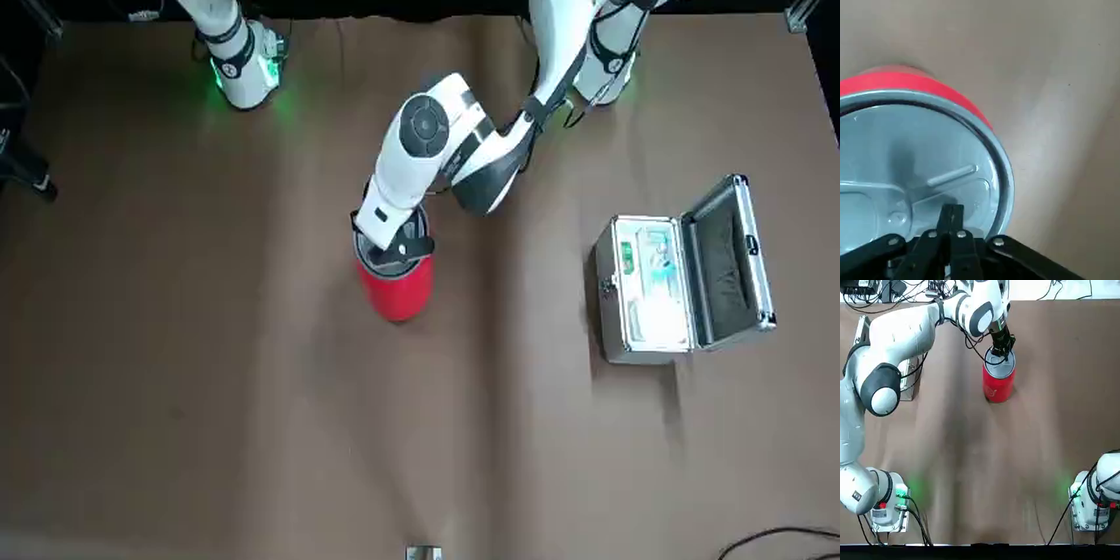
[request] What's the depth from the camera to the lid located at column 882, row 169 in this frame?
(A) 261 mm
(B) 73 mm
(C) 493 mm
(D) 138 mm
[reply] D
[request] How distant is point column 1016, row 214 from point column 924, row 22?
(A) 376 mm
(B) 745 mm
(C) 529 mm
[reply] A
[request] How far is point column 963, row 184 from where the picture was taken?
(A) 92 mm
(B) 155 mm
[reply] B
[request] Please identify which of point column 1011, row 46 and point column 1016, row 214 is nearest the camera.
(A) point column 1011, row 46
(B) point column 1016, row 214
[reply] A
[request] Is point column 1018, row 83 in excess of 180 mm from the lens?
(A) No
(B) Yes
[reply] B
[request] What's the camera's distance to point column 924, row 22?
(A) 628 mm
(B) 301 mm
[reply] B
